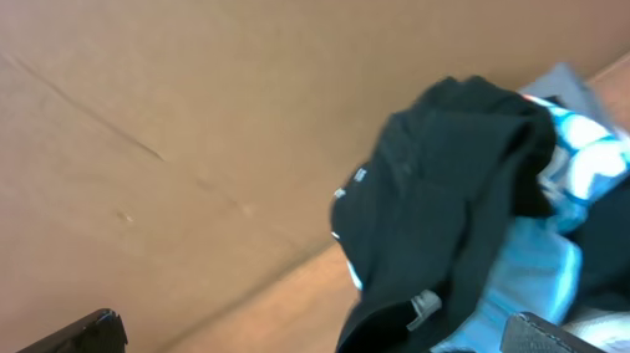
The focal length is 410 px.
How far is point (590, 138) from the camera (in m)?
0.294
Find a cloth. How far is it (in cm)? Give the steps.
Location: (428, 203)
Endpoints: (342, 328), (523, 98)
Apparent size = √((523 − 342)² + (328 − 98)²) = 293 px
Real size ≈ 20.3 cm
Distance from the camera = focal length × real size ÷ apparent size = 410 × 20.3 ÷ 293 = 28.4 cm
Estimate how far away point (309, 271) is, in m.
0.613
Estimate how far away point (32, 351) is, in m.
0.070
